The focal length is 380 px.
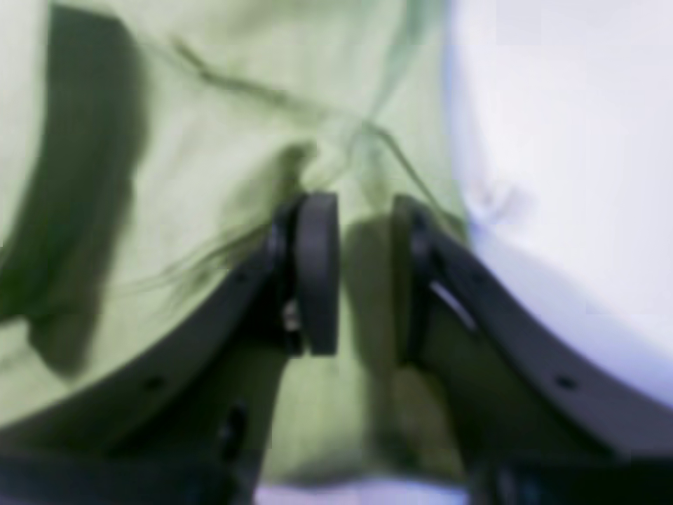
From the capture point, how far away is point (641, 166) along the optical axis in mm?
99

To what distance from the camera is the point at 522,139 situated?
11.2 centimetres

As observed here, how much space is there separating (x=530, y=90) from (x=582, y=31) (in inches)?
0.84

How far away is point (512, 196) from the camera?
0.112 metres

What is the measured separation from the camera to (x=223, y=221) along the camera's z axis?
0.147 m

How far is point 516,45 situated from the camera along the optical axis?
0.375 feet

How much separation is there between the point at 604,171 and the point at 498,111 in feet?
0.115

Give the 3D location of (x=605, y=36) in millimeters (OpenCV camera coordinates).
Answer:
(77, -62, 105)

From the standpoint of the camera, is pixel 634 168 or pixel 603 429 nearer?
pixel 603 429

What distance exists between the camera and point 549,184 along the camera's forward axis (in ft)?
0.356

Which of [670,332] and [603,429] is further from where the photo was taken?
[670,332]

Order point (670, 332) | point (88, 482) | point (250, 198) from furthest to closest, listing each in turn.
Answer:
point (250, 198)
point (670, 332)
point (88, 482)

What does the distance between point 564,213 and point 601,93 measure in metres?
0.036

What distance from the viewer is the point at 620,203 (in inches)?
3.97

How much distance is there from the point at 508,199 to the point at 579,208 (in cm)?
1.9

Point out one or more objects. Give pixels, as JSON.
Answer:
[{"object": "fabric", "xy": [193, 141]}]

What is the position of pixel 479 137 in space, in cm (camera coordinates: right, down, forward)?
(4.5, -3.6, 11.7)

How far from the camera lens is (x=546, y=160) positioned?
0.358 feet
